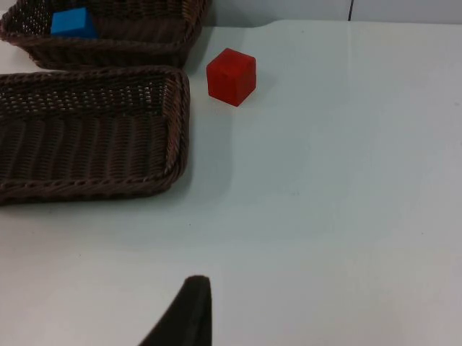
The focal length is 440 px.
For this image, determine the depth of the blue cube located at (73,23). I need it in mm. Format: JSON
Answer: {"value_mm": 622}
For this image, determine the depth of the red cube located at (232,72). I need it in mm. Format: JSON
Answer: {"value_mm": 562}
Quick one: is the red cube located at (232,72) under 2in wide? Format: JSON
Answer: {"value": false}
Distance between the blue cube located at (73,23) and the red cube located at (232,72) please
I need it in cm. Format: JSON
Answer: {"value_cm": 24.5}
